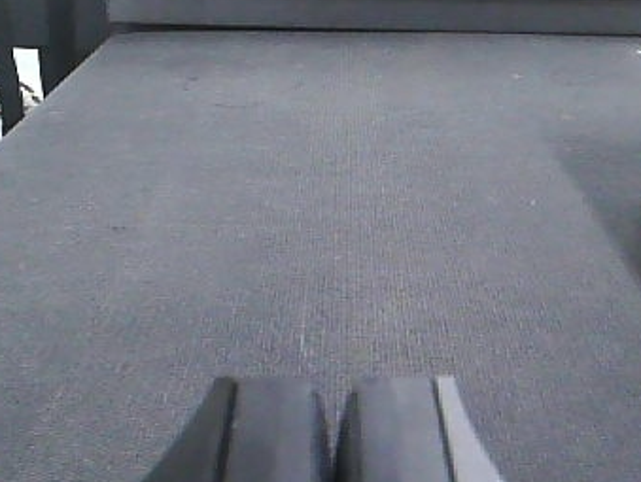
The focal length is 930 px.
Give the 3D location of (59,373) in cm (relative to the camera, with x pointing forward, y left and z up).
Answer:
(41.5, 11.5, -5.8)

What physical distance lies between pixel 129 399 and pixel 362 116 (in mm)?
412

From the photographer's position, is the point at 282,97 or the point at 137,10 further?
the point at 137,10

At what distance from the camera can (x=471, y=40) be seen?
974 mm

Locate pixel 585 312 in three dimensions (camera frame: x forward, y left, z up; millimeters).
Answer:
(465, -130, -35)

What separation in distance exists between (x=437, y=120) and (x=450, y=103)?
0.05 metres

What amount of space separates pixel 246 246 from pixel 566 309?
0.18 m

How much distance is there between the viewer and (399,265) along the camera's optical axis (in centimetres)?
51.1

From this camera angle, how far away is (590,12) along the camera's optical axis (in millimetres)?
996

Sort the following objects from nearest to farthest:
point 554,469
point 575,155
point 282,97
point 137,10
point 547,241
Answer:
point 554,469, point 547,241, point 575,155, point 282,97, point 137,10

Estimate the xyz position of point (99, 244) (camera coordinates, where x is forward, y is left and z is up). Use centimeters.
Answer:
(53.5, 12.7, -0.2)

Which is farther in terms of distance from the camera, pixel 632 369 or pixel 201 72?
pixel 201 72

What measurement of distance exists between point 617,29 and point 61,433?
0.82m

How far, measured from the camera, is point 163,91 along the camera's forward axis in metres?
0.82

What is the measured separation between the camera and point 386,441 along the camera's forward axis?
94 mm

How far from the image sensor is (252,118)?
749mm

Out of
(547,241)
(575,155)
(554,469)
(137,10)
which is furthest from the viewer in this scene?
(137,10)

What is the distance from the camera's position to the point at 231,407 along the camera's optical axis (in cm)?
10.0

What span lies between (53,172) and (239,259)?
0.19 metres

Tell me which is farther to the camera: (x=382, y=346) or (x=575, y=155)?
(x=575, y=155)

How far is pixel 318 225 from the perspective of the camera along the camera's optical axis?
0.56 meters

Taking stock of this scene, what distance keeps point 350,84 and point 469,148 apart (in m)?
0.19

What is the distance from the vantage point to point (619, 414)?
1.282ft
